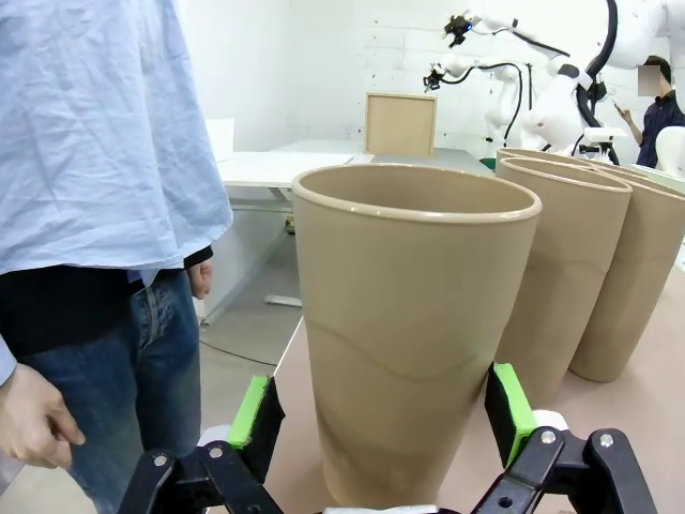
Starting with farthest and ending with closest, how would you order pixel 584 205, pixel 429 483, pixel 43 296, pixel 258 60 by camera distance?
1. pixel 258 60
2. pixel 43 296
3. pixel 584 205
4. pixel 429 483

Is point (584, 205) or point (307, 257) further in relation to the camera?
point (584, 205)

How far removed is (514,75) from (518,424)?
2822 millimetres

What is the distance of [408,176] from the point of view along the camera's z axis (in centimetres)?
15.2

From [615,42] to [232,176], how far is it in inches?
39.83

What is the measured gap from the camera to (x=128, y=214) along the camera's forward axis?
1.040ft

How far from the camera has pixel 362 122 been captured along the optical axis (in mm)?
3258

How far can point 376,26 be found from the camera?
290.2 cm

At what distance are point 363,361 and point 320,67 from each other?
3.44m

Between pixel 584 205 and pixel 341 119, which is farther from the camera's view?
pixel 341 119

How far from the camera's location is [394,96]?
2.00m

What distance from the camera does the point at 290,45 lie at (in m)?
2.91

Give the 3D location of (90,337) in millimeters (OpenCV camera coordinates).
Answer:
(-274, 80, 352)

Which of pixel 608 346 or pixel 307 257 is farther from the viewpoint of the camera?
pixel 608 346

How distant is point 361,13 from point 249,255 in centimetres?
225.5

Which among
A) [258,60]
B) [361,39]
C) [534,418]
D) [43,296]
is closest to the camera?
[534,418]

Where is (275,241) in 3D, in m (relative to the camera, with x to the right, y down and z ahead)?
(-0.547, -0.176, 3.078)

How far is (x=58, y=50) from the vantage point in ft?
0.77

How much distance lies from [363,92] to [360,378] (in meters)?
3.40

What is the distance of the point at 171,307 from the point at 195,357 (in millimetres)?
103

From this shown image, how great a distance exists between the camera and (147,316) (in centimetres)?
43.5

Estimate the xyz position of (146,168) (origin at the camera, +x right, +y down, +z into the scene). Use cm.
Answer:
(-18.5, -8.9, 32.4)

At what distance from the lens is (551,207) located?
0.590 feet
